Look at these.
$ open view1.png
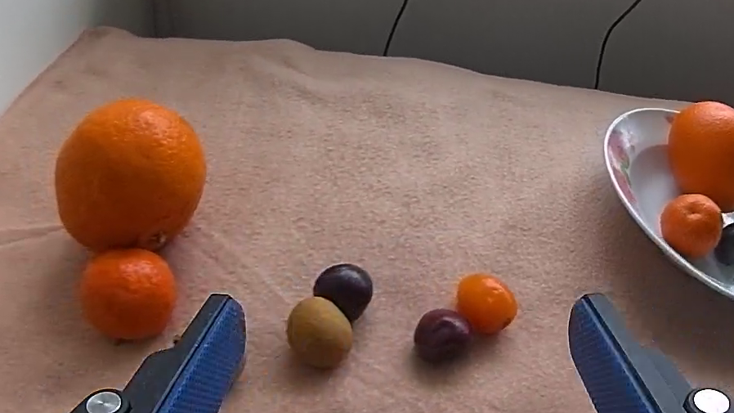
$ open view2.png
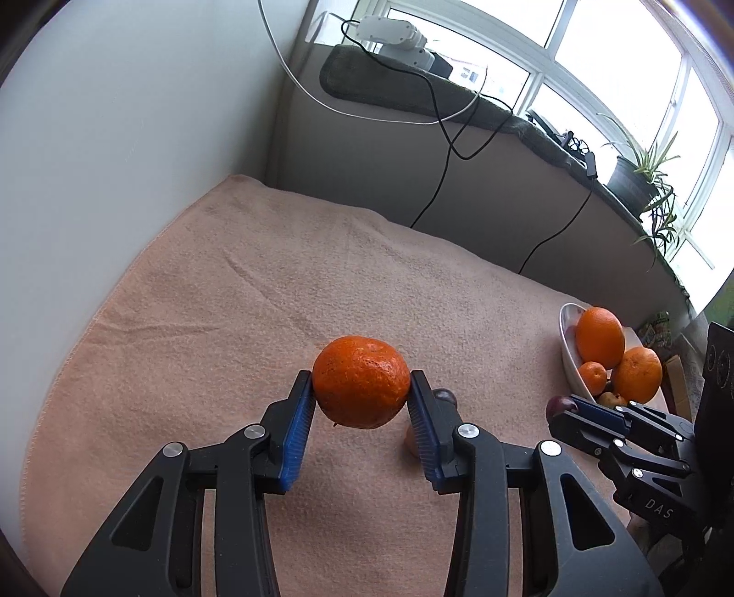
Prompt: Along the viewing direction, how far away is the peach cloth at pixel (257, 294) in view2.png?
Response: 192 mm.

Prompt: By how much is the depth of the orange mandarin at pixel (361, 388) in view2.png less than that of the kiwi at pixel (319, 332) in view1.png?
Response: 80 mm.

